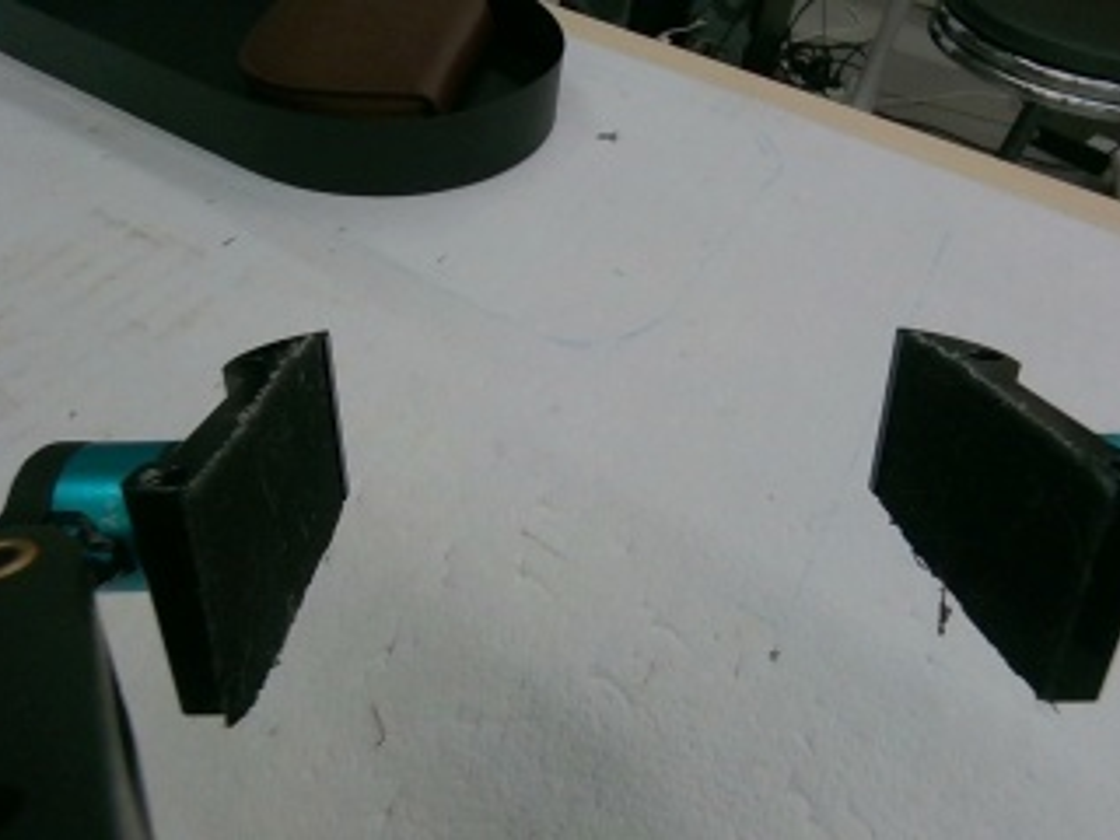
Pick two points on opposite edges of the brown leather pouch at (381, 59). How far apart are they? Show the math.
True size ~ 9.4 cm
Opposite edges: (239, 59), (477, 59)
Size in pixels = 477 - 239 = 238 px
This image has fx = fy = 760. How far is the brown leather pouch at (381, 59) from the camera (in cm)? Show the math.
Depth = focal length * true size / size in pixels = 760 * 9.4 / 238 = 30.0 cm
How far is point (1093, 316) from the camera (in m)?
0.274
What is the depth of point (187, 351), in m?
0.219
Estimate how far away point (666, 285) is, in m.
0.263
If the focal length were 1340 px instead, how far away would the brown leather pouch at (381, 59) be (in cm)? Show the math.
Depth = focal length * true size / size in pixels = 1340 * 9.4 / 238 = 52.9 cm
